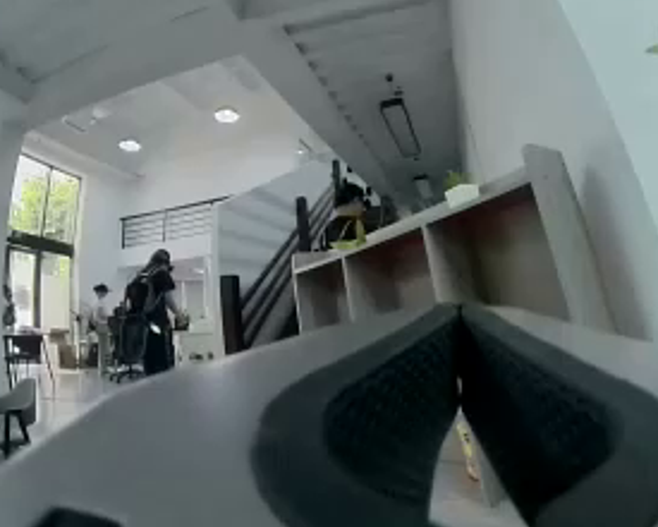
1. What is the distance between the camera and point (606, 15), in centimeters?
~38 centimetres
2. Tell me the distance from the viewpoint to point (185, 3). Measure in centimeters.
~155 centimetres
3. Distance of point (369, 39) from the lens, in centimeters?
~223 centimetres
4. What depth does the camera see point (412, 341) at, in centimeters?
~9 centimetres
